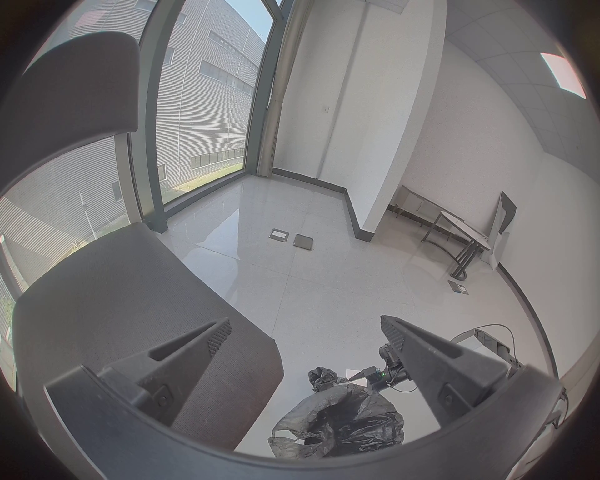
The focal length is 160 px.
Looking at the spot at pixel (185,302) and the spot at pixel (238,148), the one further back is the spot at pixel (238,148).
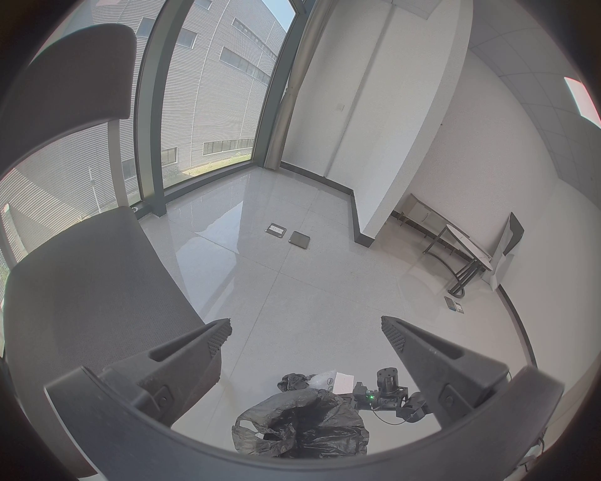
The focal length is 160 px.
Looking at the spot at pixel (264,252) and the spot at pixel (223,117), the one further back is the spot at pixel (223,117).
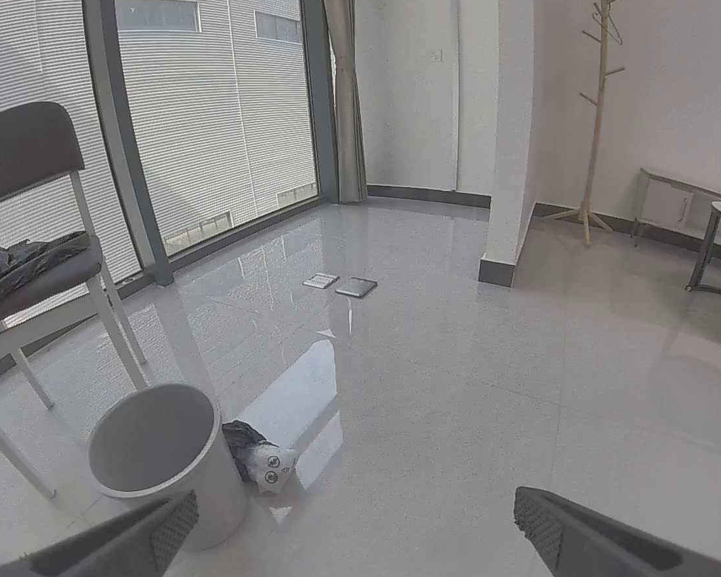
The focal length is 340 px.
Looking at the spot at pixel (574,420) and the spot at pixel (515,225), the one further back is the spot at pixel (515,225).
